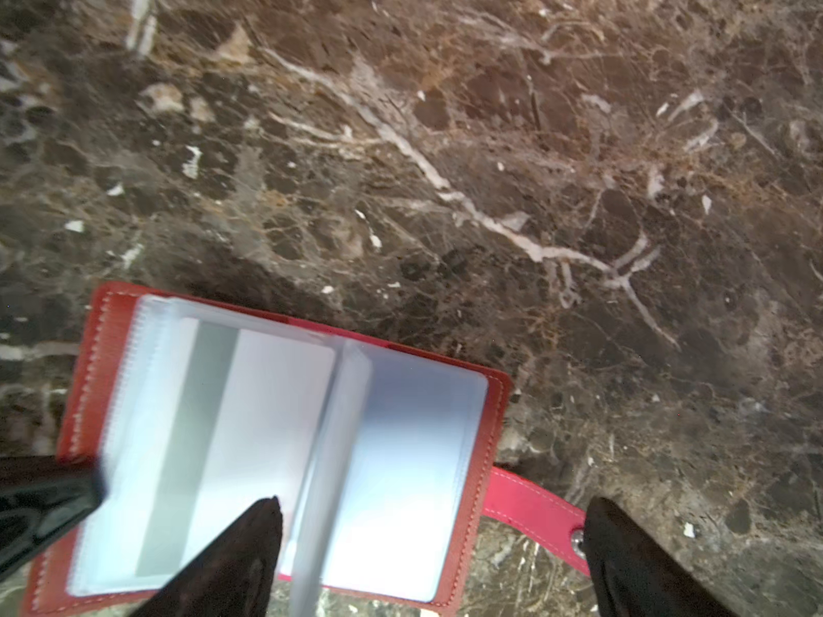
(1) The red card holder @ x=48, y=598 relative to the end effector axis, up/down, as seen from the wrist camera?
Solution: down by 39 mm
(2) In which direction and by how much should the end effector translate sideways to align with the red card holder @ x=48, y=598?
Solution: left by 125 mm
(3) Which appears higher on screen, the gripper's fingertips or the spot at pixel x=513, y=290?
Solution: the spot at pixel x=513, y=290
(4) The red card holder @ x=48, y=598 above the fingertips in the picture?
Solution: no
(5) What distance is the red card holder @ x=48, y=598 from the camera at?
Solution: 113 mm
